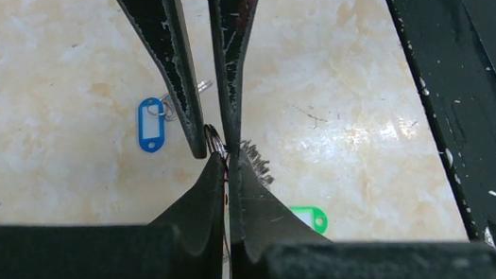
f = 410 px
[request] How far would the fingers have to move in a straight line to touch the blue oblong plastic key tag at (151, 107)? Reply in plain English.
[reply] Distance from the fingertips to the blue oblong plastic key tag at (151, 107): 219 mm.
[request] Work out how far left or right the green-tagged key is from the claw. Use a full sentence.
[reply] Measured sideways from the fingers, the position of the green-tagged key is 66 mm to the right.
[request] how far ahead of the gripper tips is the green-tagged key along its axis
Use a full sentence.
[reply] Along where the gripper points, the separation between its tips and the green-tagged key is 57 mm.
